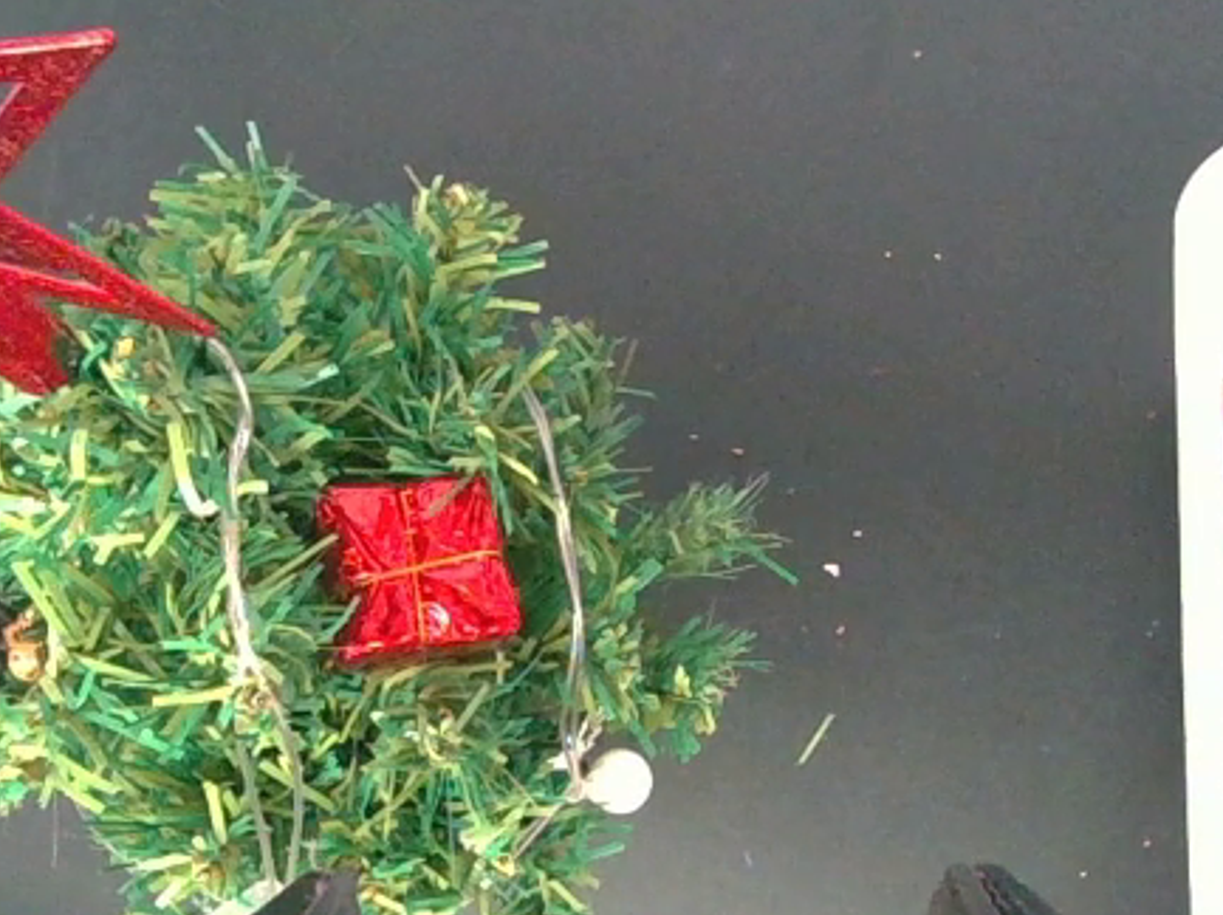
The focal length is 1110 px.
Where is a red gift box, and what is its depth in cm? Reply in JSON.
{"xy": [419, 563], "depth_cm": 20.2}
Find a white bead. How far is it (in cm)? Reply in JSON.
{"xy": [617, 783], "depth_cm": 25.8}
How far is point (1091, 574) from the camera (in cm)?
42.5
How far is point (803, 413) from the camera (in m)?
0.459
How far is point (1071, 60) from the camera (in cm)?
48.6
